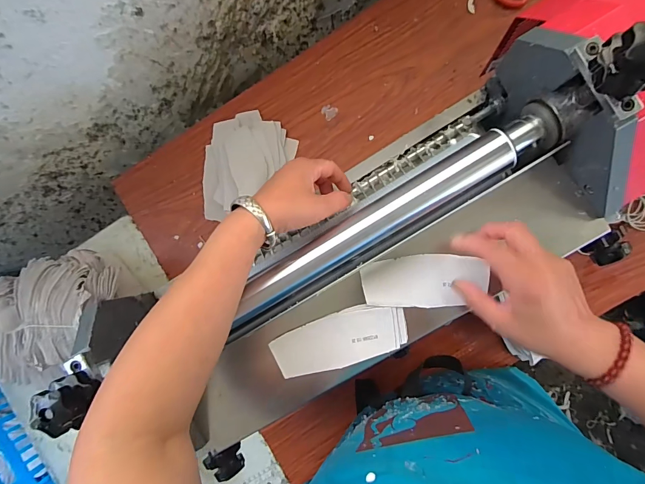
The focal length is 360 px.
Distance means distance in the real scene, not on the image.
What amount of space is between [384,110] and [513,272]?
38.0 cm

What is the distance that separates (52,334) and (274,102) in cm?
48.3

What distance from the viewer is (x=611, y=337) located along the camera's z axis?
11.25 inches

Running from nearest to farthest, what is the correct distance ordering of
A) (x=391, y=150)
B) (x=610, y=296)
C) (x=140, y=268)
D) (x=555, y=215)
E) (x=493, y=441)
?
(x=493, y=441), (x=555, y=215), (x=391, y=150), (x=610, y=296), (x=140, y=268)

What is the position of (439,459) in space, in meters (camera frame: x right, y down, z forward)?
(0.085, 0.157, 0.247)

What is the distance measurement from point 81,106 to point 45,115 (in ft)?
0.16

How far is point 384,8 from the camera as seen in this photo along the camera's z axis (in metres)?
0.60

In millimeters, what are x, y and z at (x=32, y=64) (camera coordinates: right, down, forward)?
(-374, -229, 488)

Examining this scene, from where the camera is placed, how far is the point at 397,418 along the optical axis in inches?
13.32

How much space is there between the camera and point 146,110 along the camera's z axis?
0.68 metres

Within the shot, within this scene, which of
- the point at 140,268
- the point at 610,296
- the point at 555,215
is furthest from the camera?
the point at 140,268

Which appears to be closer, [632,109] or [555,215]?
[632,109]

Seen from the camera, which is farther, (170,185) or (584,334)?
(170,185)

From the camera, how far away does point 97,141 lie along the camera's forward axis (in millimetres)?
677

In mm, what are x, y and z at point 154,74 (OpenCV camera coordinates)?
(-277, -275, 618)

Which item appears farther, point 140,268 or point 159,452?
point 140,268

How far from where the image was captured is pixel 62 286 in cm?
52.1

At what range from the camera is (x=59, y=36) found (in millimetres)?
475

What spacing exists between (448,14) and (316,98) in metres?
0.24

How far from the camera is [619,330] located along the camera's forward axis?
11.49 inches

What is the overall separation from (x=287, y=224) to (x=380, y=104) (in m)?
0.34

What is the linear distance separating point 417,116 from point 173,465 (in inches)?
21.80

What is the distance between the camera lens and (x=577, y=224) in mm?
369
